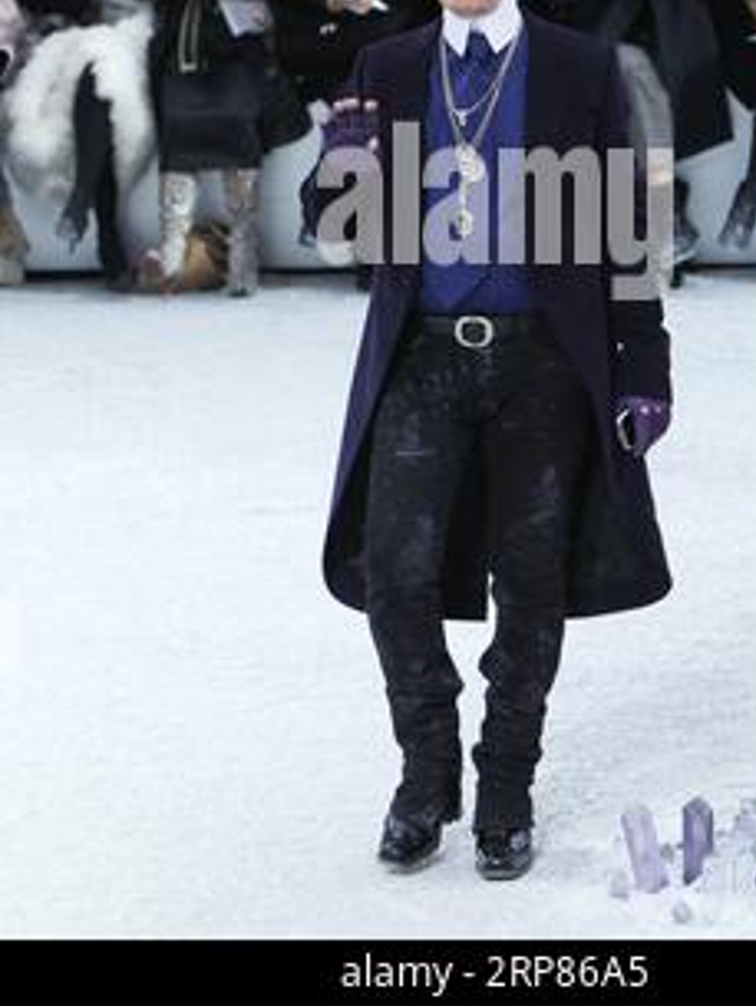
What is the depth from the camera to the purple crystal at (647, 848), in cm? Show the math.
Opposite edges: (635, 805), (655, 893)
Actual span across the line of sight ≈ 13.1 cm
Apparent span = √((655 − 635)² + (893 − 805)²) = 90 px
Focal length ≈ 3890 px
Depth = focal length × actual span ÷ apparent span = 3890 × 13.1 ÷ 90 = 566.2 cm
